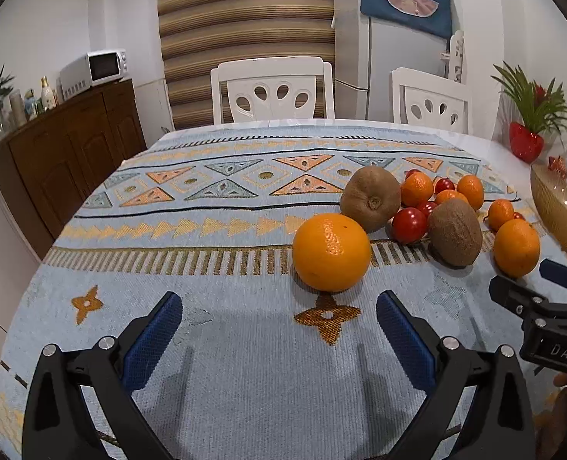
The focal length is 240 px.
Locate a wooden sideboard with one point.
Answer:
(66,154)

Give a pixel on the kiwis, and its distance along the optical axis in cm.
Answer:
[372,198], 18.8 cm

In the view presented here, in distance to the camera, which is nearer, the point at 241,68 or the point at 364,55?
the point at 241,68

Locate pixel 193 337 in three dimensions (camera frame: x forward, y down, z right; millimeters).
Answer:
(138, 71, -59)

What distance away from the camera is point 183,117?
5.296 feet

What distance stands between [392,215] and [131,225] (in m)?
0.268

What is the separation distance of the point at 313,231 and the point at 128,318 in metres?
0.151

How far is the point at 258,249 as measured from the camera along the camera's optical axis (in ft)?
0.653

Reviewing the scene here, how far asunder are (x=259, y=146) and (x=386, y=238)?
0.248 metres

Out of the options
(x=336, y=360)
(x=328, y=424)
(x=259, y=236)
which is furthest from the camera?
(x=259, y=236)

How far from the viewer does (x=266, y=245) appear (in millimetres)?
202

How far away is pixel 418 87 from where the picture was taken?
57.0cm

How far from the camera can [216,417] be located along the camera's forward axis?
9.7 centimetres

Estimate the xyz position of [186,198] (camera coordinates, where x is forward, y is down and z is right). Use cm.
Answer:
(26.1, -3.7, -11.4)

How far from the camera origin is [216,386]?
11.3cm

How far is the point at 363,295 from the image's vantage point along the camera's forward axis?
162 millimetres

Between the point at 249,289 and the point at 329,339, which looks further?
the point at 249,289

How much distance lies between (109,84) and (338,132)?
5.029 feet

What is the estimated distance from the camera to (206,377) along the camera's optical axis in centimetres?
11.7
